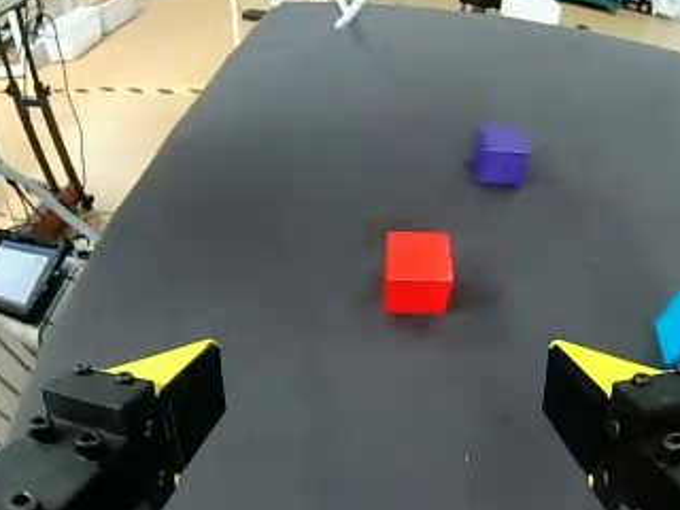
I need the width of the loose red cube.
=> 1.3 inches
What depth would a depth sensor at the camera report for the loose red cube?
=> 8.1 inches
